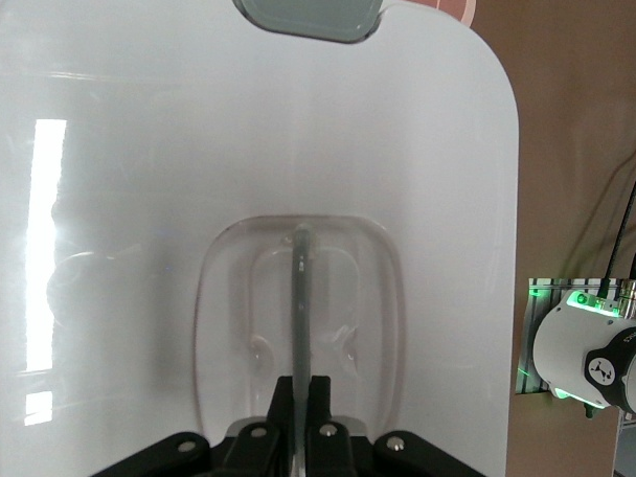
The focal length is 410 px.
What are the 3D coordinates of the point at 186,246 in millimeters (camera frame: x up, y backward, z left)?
(-3, -170, 55)

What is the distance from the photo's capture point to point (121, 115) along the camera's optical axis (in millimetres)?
161

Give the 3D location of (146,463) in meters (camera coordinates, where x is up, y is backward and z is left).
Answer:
(-0.057, -0.102, 0.043)

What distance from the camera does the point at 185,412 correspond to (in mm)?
173

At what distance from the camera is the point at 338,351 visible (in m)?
0.188

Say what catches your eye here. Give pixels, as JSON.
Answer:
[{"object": "clear handle", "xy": [301, 304]}]

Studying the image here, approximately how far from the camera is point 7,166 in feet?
0.480

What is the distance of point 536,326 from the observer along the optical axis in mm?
653

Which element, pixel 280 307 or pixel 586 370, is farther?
pixel 586 370

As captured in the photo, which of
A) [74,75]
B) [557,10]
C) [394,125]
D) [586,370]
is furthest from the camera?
[557,10]

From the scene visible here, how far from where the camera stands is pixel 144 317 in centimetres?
16.7

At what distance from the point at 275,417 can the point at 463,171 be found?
14.0 cm

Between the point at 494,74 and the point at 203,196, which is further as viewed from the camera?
the point at 494,74

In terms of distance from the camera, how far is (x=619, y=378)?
522 mm

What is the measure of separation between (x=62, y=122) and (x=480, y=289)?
0.638 feet

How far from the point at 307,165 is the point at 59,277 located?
0.355ft

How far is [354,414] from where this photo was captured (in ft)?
0.622

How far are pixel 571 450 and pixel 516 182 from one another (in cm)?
73.8
